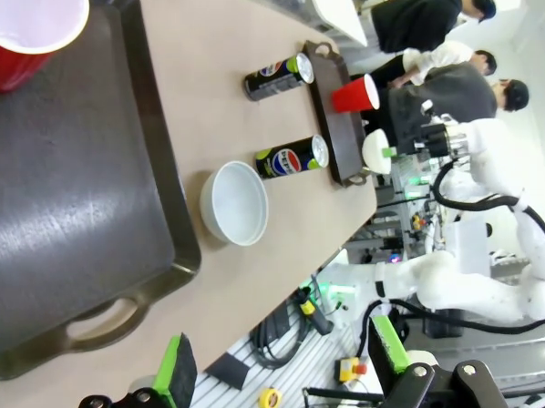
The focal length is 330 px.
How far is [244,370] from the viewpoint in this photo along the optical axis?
0.643 m

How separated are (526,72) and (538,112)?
0.538 metres

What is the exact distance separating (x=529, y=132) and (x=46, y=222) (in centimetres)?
459.5

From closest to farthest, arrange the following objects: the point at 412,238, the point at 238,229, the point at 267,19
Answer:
the point at 238,229 < the point at 267,19 < the point at 412,238

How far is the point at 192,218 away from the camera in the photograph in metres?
0.429

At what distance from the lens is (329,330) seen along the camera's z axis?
863mm

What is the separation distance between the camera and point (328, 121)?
74.8 cm

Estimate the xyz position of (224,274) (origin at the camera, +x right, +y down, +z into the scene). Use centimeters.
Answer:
(-6.9, 10.3, 46.9)

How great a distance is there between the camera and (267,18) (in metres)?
0.652

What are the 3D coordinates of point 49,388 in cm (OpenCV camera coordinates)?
(-22.0, 18.4, 23.8)

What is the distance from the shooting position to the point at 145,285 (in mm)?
363

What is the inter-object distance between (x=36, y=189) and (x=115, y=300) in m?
0.150

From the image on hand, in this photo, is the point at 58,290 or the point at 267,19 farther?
the point at 267,19

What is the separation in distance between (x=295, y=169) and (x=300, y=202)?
0.487 ft

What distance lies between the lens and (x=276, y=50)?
65.4 cm

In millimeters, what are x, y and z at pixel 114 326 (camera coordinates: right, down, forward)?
(-175, 136, 321)

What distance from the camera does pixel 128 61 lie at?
365mm

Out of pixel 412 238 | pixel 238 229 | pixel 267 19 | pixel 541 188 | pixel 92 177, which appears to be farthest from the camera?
pixel 541 188

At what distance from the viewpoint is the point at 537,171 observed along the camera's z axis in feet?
10.352

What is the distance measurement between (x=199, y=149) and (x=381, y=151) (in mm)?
557

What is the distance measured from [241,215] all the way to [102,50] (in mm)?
300

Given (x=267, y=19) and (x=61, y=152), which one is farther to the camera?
(x=267, y=19)

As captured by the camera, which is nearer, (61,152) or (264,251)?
(61,152)
